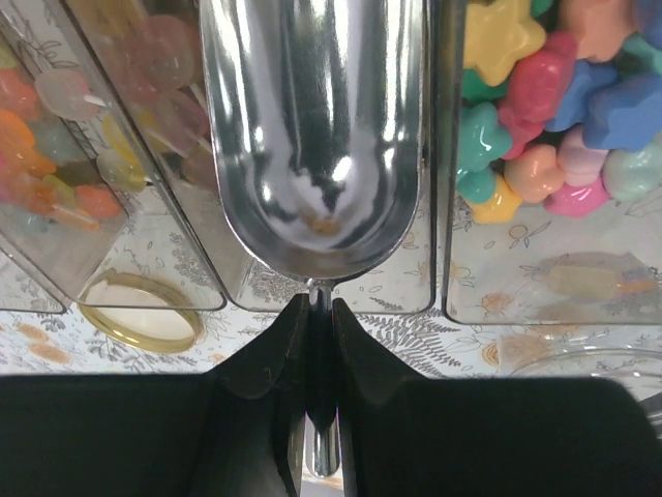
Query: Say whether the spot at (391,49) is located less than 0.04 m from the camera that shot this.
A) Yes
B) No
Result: B
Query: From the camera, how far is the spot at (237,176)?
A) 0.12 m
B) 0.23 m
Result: A
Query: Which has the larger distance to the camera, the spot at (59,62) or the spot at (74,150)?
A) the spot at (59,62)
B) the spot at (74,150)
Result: B
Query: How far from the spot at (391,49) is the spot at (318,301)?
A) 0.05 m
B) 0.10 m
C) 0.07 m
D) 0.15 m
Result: C
